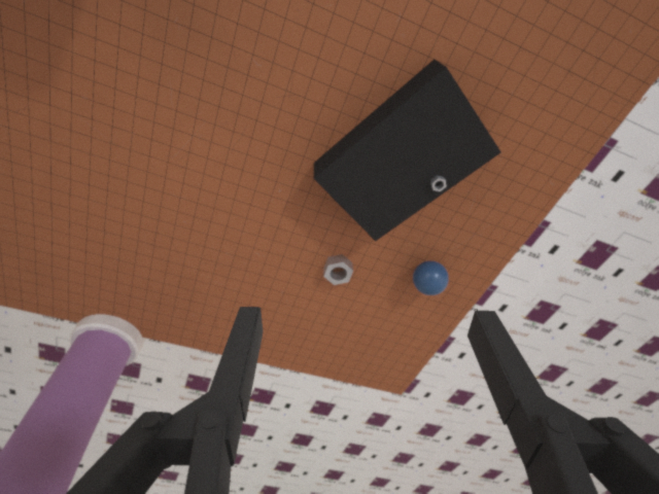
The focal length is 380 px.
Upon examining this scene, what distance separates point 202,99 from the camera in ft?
1.200

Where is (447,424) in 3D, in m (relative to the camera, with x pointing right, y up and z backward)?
(0.672, -1.013, -2.183)

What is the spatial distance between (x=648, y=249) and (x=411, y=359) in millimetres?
1471

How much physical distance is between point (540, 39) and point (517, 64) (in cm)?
2.5

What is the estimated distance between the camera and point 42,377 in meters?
1.850

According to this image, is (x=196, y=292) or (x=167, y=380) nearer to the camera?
(x=196, y=292)

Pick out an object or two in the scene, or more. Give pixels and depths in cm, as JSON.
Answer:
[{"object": "ball", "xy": [430, 278], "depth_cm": 45.1}, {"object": "nut", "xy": [440, 186], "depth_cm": 37.5}, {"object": "box", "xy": [406, 152], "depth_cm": 35.7}]

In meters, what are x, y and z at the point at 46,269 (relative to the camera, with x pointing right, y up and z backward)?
(-0.350, -0.027, -0.474)

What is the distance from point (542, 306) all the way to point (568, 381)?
62.1cm

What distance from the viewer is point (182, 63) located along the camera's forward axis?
0.348 m

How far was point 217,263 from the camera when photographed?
477 millimetres

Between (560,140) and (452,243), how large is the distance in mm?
156

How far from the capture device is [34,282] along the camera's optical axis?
0.485m

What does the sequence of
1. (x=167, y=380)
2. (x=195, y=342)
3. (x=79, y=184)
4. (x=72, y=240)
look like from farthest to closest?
(x=167, y=380)
(x=195, y=342)
(x=72, y=240)
(x=79, y=184)

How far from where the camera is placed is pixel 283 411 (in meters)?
2.065

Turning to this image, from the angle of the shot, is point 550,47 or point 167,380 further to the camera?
point 167,380

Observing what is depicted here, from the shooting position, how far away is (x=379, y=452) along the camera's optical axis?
2336 millimetres

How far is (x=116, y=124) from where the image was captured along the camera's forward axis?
377 mm
